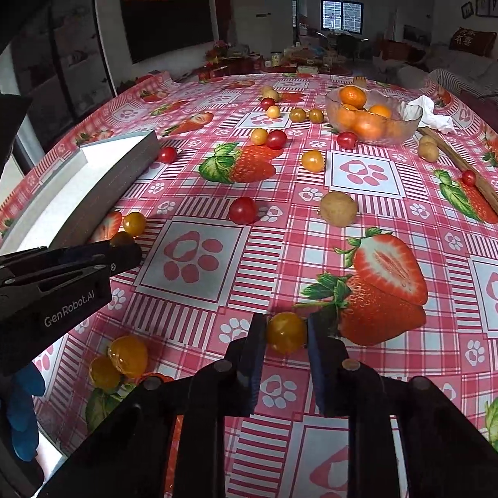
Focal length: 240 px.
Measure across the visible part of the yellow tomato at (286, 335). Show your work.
Physical span ~ 2.3 cm
Edge pixels: (286, 311), (286, 356)
Apparent span = 356 - 311 = 45 px
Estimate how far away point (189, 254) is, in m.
0.159
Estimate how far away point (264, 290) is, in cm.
14.1
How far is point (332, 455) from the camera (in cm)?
8.6
